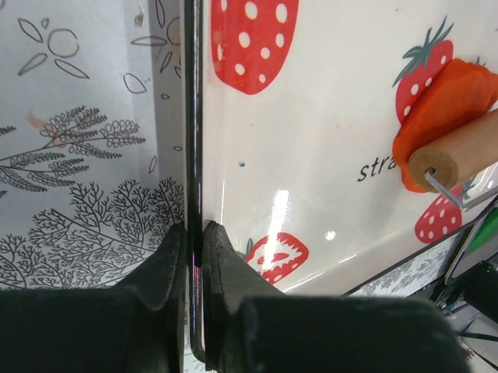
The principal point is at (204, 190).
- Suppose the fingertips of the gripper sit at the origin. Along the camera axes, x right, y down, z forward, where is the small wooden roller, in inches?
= (6.4, -1.8, 1.7)
